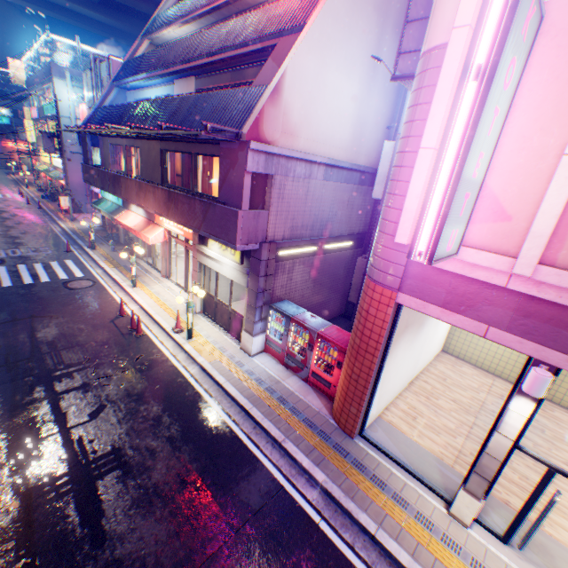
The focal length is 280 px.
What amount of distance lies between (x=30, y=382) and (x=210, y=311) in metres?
6.30

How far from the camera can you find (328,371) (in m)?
9.12

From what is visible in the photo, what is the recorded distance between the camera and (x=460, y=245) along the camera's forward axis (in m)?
4.98

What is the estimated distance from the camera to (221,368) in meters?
9.94

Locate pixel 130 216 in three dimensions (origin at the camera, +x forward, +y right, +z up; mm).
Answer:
(17094, -9268, 4033)

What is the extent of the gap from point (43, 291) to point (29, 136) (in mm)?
35400

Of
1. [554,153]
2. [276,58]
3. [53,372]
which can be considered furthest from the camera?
[53,372]

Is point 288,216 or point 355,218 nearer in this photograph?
point 288,216

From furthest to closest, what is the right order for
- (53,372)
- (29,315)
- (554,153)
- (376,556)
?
(29,315) → (53,372) → (376,556) → (554,153)

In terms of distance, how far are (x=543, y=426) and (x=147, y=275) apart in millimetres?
18846

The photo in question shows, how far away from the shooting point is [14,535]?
17.2 ft

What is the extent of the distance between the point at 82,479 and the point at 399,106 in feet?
51.9

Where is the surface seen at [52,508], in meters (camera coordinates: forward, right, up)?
(5.70, -4.64, -4.51)

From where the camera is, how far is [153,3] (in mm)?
34812

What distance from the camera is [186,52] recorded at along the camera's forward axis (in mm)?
12953

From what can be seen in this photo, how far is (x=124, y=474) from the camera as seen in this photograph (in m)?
6.48

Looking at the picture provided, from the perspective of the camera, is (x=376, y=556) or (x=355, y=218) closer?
(x=376, y=556)

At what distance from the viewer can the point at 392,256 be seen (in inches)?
245

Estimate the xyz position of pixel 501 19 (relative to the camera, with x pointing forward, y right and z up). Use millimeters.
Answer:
(3186, 2444, 2962)

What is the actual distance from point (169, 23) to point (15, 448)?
21.6 m

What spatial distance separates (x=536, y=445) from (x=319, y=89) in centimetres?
1274

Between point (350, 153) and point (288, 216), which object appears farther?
point (350, 153)

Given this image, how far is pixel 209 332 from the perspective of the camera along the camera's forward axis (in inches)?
471
